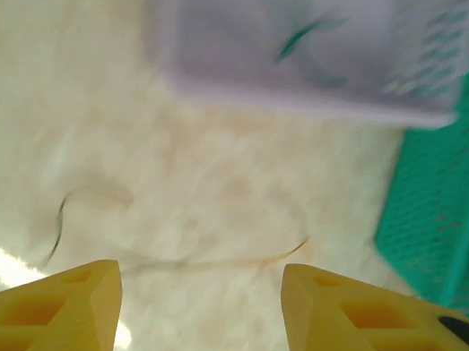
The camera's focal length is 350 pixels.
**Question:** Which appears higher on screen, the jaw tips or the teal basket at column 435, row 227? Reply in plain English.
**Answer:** In the 2D image, the teal basket at column 435, row 227 appears higher than the jaw tips.

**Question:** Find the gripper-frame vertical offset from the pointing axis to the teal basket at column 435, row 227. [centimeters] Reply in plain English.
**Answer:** Move the gripper 13.6 cm down.

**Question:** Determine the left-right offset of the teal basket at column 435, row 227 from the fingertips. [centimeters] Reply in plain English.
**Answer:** Something like 21.9 cm right.

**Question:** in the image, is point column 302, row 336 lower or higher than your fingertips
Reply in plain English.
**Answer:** Point column 302, row 336 is lower in the image.

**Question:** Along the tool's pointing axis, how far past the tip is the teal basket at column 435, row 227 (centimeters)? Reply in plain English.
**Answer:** About 19.4 cm, forward only.

